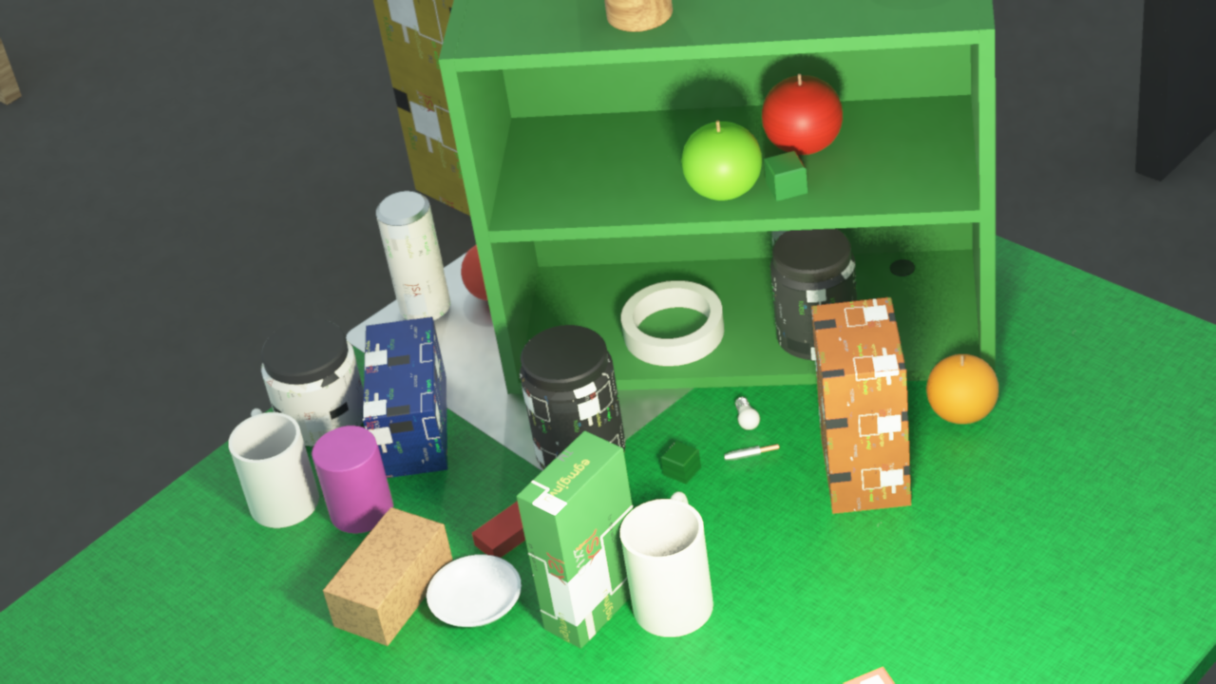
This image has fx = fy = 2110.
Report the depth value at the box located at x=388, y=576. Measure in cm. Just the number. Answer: 182
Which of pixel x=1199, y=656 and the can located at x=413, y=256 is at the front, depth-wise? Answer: pixel x=1199, y=656
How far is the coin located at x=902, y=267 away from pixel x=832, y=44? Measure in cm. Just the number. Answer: 40
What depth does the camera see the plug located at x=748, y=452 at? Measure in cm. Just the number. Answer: 194
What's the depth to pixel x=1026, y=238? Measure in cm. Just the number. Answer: 358
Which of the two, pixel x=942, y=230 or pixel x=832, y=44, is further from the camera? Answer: pixel x=942, y=230
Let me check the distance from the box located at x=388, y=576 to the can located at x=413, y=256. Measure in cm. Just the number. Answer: 39
